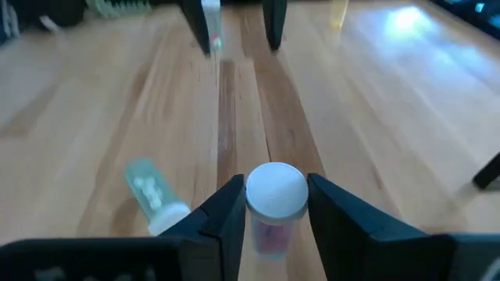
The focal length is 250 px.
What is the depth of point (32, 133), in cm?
23.8
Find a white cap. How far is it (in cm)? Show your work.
Pixel: (276, 183)
Endpoints: (276, 162), (276, 223)
Size in the image = 223 - 162 = 61 px
True size ~ 2.6 cm
Depth = focal length * true size / size in the image = 250 * 2.6 / 61 = 10.7 cm
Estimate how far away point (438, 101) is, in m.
0.272
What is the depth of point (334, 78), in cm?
30.4
